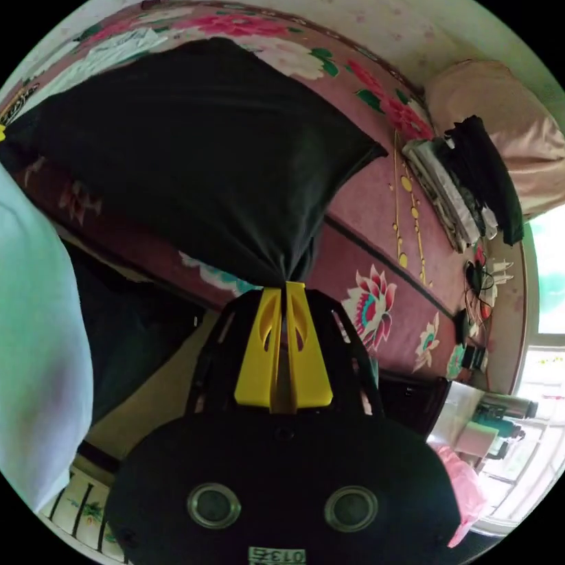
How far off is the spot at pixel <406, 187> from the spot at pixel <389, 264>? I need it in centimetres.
28.9 cm
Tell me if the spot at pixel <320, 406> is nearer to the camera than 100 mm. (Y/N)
Y
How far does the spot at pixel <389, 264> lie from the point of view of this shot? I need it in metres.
0.401 m
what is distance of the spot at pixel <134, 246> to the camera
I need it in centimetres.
25.5 cm
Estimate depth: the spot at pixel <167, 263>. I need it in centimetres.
27.2 cm
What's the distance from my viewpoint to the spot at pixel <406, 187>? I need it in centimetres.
47.1 cm
